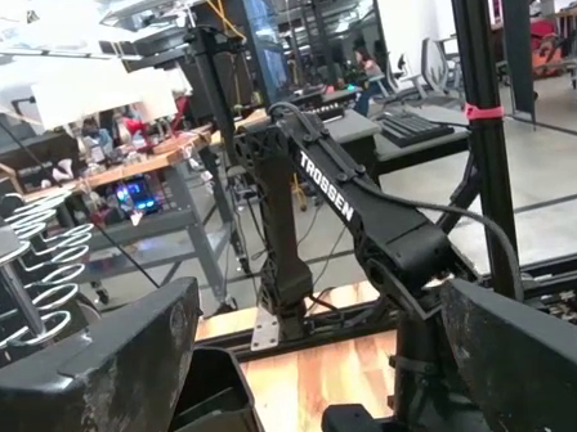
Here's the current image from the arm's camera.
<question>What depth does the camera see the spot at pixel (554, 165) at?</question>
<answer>Roughly 3.00 m.</answer>
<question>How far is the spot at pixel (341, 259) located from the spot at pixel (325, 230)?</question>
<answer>0.54 m</answer>
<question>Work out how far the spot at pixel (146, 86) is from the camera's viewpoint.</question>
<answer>2.02 m, roughly.</answer>
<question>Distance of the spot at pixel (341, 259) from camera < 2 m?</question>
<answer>No.</answer>
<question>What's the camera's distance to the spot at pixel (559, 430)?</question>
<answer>It's roughly 0.07 m from the lens.</answer>
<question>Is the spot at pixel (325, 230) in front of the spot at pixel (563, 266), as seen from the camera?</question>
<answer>No.</answer>
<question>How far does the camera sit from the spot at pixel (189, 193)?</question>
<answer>Roughly 2.13 m.</answer>
